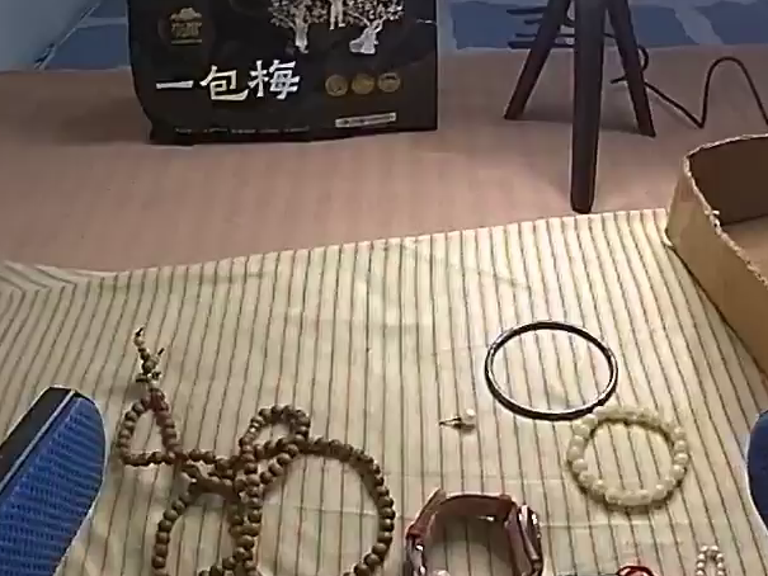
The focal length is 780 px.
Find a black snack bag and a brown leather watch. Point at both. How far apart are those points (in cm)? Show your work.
Black snack bag: at (284, 46), depth ~ 56.7 cm
Brown leather watch: at (474, 555), depth ~ 30.9 cm
Offset in the image plane ~ 28.7 cm
Depth offset = 56.7 - 30.9 = 25.8 cm
Total distance = sqrt(offset in the image plane**2 + depth offset**2) = sqrt(28.7**2 + 25.8**2) = 38.6 cm
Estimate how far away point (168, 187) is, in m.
0.547
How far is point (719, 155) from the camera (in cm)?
45.7
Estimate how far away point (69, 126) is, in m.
0.616
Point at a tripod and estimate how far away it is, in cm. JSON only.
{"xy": [587, 13], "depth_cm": 50.1}
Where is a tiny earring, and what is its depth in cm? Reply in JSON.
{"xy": [456, 420], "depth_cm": 37.0}
